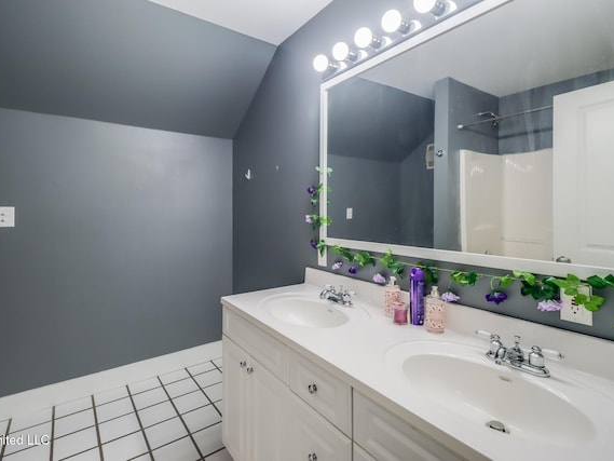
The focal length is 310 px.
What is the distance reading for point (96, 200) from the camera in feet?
6.92

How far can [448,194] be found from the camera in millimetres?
1219

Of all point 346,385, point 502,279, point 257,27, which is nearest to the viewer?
point 346,385

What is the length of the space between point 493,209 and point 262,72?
1.82 meters

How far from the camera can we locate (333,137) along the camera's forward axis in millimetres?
1724

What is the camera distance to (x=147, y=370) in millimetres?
2313

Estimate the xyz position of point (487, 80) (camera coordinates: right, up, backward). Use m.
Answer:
(0.62, 0.52, -1.10)

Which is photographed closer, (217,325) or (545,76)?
(545,76)

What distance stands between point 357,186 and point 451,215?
0.55m

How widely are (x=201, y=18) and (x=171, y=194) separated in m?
1.21

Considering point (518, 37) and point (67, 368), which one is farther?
point (67, 368)

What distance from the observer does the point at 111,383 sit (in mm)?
2165

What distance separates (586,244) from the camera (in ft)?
2.90

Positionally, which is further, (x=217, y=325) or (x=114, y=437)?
(x=217, y=325)

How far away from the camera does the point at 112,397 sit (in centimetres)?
206

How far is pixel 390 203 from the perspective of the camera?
146 cm

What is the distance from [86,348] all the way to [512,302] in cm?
248

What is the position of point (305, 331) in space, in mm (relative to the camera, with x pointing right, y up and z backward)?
(-4, -358, -1107)

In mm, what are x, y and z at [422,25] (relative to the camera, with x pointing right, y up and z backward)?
(469, 835, -1288)

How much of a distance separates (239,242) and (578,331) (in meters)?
2.20

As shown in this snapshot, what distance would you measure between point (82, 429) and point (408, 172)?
2.22 meters

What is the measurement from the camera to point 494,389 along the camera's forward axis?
879 mm

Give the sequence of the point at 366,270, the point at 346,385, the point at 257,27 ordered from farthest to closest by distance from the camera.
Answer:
the point at 257,27
the point at 366,270
the point at 346,385
